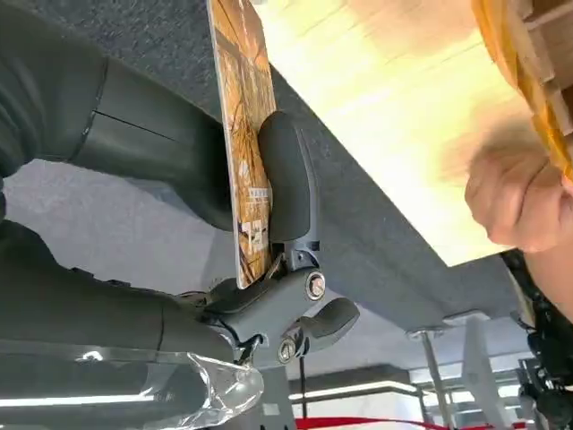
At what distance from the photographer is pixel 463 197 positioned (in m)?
0.408

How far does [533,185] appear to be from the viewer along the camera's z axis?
0.293 meters

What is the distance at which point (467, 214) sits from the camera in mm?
435

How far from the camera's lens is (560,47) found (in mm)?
179

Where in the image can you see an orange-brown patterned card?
[243,134]

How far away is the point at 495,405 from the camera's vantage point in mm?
2682

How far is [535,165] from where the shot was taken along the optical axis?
0.300 meters

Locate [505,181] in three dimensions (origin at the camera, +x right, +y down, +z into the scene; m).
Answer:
(0.171, -0.026, 0.305)

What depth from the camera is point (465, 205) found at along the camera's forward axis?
1.381 feet

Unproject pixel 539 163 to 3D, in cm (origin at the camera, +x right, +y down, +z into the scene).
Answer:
(19.4, -3.9, 30.0)

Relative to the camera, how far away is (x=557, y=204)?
0.922ft
